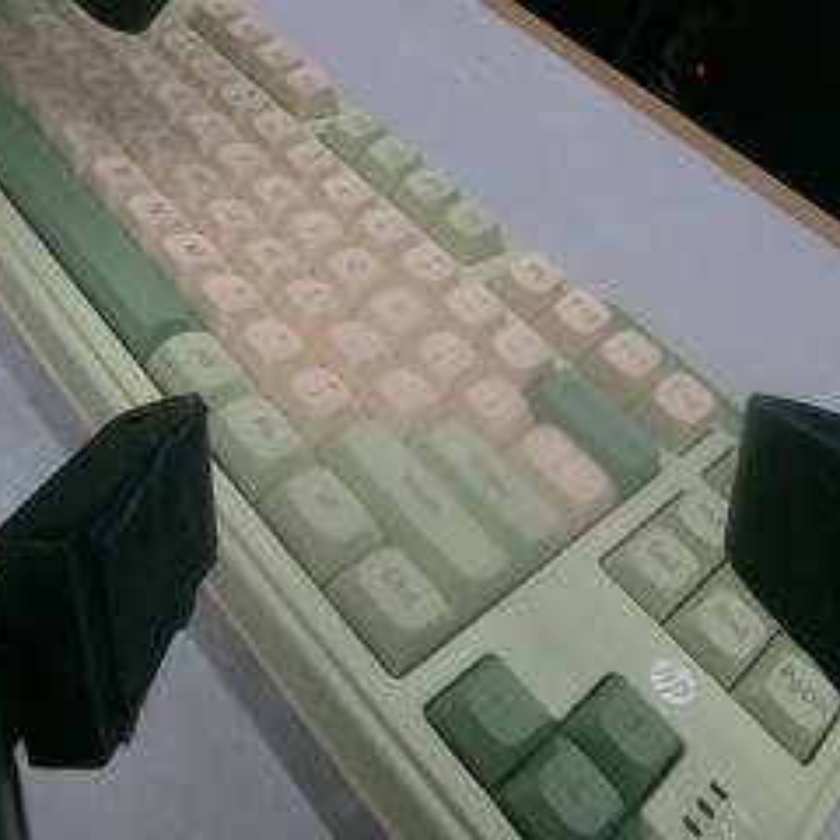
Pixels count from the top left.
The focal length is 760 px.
**Question:** For someone facing the lens head-on, which arm, left or right, could reach the green space bar without crossing their body?
**Answer:** Right.

**Question:** If the green space bar is nudged a bit to the right in the camera view, does the horizontal gap between it and the Ctrl key at pixel <390, 603> shrink?
**Answer:** Yes.

